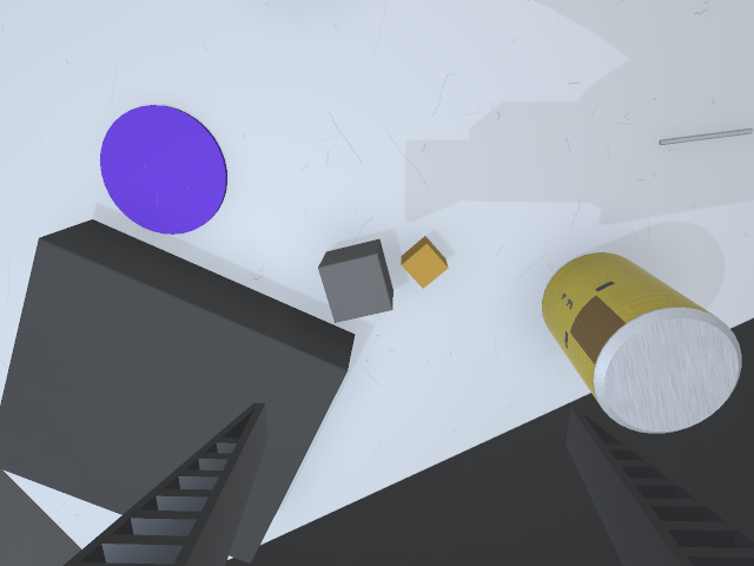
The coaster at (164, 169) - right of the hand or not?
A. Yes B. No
B. No
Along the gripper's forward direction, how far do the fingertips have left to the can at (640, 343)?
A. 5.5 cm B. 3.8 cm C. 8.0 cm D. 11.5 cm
C. 8.0 cm
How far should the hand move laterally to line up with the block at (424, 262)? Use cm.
right by 1.4 cm
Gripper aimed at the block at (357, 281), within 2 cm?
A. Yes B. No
B. No
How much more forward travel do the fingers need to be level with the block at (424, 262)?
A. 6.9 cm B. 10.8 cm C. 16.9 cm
C. 16.9 cm
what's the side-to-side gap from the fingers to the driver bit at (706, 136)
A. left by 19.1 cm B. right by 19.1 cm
B. right by 19.1 cm
